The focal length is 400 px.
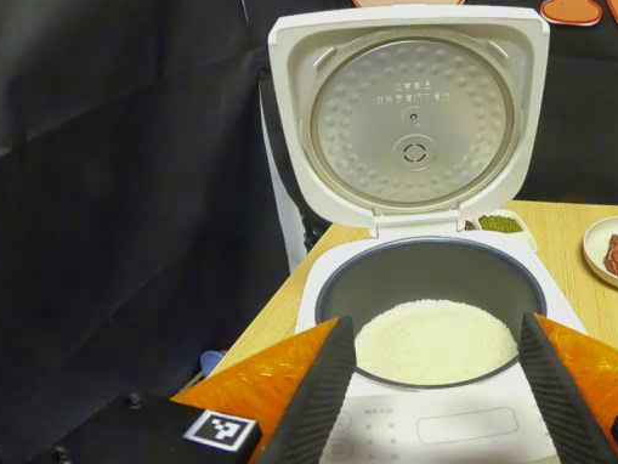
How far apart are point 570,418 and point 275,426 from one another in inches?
2.94

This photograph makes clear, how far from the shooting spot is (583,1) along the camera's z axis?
44.6 centimetres

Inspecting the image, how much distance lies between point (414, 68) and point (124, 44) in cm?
63.1

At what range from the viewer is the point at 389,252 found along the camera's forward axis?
1.397ft

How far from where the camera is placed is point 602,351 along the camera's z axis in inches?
3.62

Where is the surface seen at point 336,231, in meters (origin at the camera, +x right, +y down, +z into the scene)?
(0.054, -0.001, 0.767)

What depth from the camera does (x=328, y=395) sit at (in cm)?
11.9

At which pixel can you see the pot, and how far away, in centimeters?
[435, 339], 41.5 centimeters

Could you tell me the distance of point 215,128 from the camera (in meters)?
0.926

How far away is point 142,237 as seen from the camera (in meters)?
0.819

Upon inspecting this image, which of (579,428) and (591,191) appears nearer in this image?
(579,428)

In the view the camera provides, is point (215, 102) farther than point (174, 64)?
Yes

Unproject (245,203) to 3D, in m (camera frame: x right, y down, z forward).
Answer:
(-0.184, -0.087, 1.116)

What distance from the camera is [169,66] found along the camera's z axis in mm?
749

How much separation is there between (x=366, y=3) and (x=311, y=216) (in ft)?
2.472

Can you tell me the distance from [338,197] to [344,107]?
11.7cm

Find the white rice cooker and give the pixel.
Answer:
(430, 424)

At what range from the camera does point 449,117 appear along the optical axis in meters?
0.322

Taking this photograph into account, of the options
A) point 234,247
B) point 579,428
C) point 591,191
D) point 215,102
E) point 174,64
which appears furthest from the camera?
point 234,247
